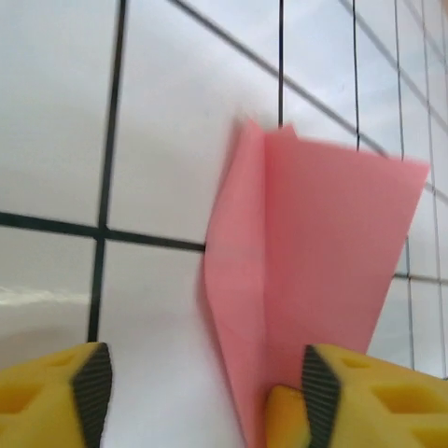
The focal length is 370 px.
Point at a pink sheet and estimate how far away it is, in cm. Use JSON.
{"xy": [312, 217], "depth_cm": 17.2}
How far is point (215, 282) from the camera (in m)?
0.15
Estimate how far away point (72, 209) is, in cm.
11.2
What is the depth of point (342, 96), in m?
0.26
